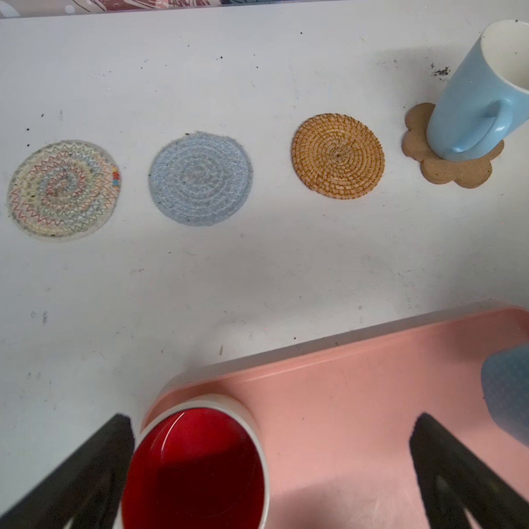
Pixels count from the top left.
**If you sort the wooden disc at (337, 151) and the light blue cup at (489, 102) by negative x ascending, which is at index 0, the light blue cup or the wooden disc?**
the light blue cup

**In the camera image, which one lacks the other on its right side: the wooden disc or the light blue cup?**
the light blue cup

